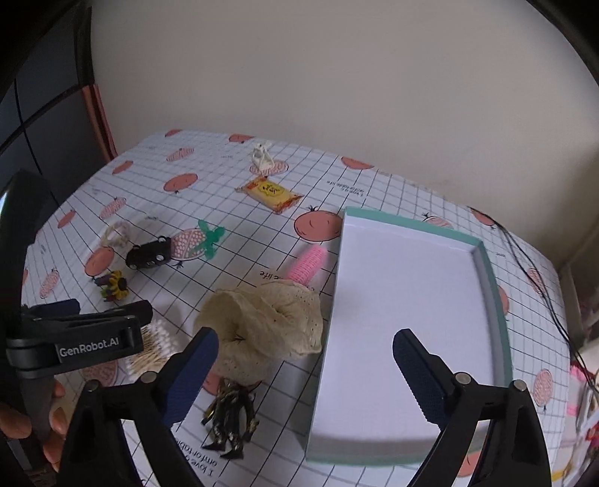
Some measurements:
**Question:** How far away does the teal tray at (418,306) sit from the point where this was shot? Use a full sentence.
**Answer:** The z-distance from the camera to the teal tray at (418,306) is 24.7 cm.

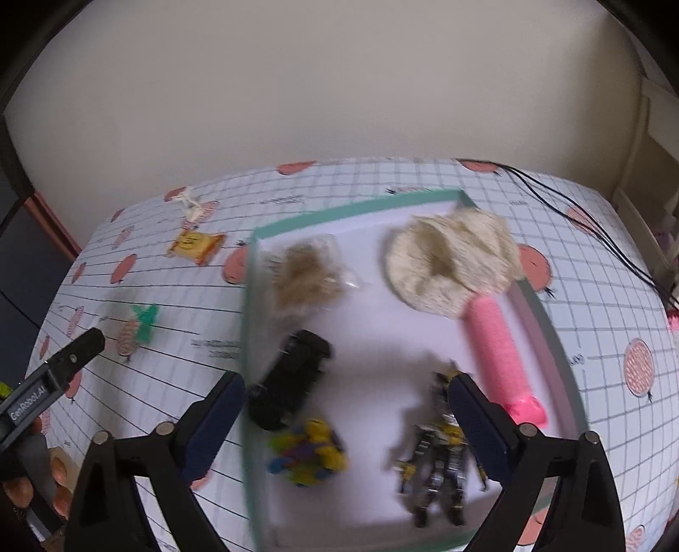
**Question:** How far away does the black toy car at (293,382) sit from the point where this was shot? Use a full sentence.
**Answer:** The z-distance from the camera to the black toy car at (293,382) is 16.5 cm.

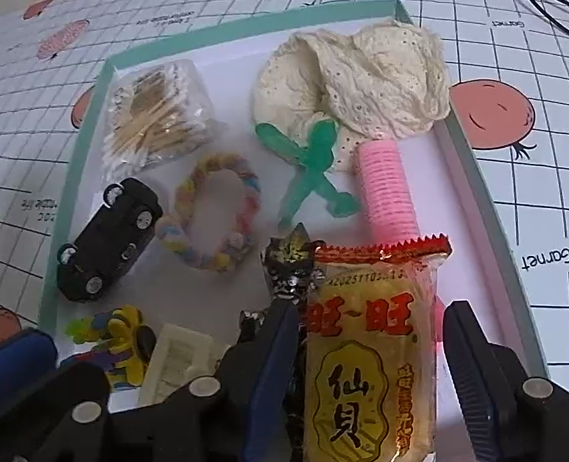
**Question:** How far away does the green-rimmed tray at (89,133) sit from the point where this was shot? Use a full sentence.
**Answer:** The z-distance from the camera to the green-rimmed tray at (89,133) is 25.7 cm.

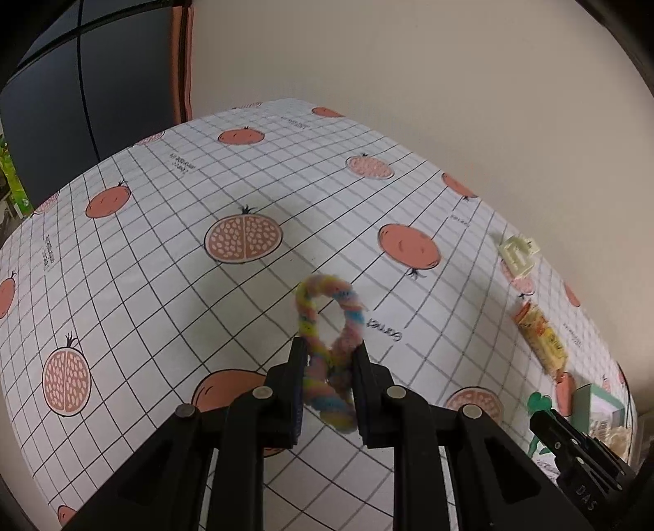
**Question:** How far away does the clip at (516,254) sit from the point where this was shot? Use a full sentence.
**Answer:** The z-distance from the camera to the clip at (516,254) is 26.7 cm.

